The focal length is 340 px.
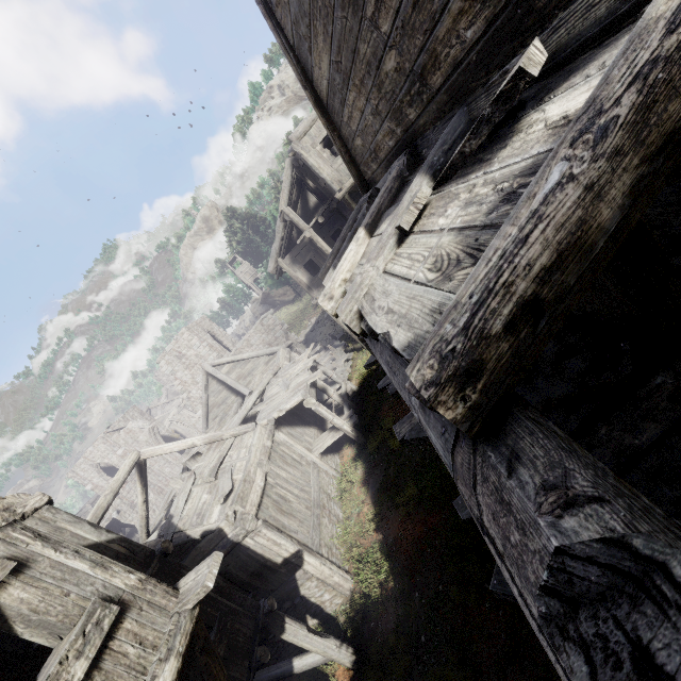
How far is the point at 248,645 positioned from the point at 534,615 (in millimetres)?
8731

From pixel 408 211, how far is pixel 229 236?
270ft

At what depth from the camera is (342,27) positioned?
386cm

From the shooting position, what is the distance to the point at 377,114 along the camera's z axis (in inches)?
197

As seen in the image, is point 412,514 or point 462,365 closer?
point 462,365

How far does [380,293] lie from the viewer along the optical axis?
2943mm

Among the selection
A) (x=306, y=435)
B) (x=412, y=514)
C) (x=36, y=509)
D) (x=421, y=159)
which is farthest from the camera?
(x=306, y=435)

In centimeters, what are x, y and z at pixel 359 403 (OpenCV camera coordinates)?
(100, 341, 1836)

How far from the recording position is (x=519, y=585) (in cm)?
109

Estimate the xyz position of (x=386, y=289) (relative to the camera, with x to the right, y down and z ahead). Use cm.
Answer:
(38, -42, 280)

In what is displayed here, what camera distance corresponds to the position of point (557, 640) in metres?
0.93

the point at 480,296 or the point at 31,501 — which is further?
the point at 31,501

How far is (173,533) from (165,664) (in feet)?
24.3

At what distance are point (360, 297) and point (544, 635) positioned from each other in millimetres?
2871

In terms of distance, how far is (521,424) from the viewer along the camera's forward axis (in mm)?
1349

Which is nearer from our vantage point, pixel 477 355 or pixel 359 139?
pixel 477 355

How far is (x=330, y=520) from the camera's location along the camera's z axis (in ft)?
42.2

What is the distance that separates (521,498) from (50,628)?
17.1 ft

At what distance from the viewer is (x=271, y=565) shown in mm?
10523

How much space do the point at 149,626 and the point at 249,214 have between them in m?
71.8

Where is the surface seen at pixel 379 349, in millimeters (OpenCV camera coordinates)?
(367, 85, 3217)

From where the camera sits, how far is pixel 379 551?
32.8 feet

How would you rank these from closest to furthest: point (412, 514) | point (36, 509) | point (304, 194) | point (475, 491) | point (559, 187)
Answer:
point (559, 187) < point (475, 491) < point (36, 509) < point (412, 514) < point (304, 194)
